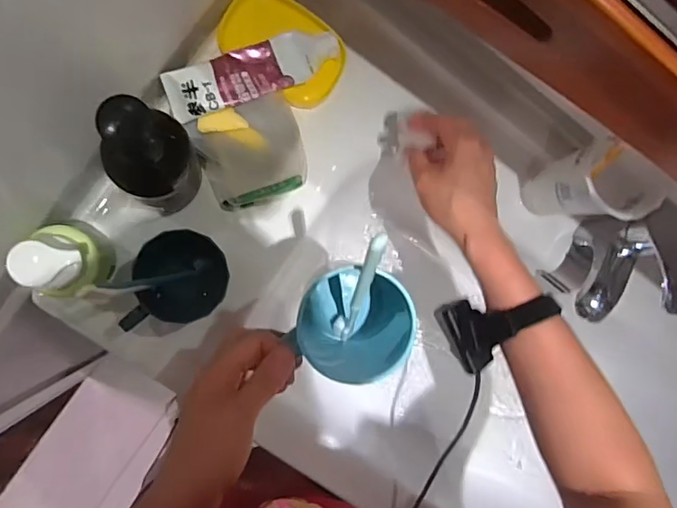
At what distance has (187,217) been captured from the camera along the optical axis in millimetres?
554

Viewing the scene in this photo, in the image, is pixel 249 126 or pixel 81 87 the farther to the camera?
pixel 249 126

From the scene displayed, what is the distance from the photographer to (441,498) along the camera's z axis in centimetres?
67.1

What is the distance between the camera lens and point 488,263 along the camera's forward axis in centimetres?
43.4

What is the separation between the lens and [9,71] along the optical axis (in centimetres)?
40.6

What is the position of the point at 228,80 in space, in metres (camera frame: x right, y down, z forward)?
(-0.116, -0.181, 0.532)

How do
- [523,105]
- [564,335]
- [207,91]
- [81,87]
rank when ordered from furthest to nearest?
[523,105] > [207,91] > [81,87] > [564,335]

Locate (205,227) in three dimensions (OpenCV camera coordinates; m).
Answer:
(-0.148, -0.029, 0.555)

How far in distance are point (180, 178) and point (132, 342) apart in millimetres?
203

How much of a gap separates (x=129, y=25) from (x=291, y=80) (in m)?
0.169

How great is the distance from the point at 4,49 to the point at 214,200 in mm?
228

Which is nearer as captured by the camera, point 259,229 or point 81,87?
point 81,87

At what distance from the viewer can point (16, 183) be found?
0.448 m

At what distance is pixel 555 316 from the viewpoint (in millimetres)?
425

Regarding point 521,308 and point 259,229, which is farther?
point 259,229

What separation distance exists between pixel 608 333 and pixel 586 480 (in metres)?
0.388

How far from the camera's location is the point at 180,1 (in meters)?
0.470

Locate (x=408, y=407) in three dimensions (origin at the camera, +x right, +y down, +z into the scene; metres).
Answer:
(0.101, 0.223, 0.714)

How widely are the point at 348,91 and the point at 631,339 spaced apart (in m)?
0.507

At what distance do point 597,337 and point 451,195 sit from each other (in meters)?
0.426

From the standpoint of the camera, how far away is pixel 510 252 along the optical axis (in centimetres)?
44.3

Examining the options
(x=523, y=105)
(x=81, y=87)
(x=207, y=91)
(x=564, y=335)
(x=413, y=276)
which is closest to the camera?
(x=564, y=335)

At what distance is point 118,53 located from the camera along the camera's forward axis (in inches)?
18.28
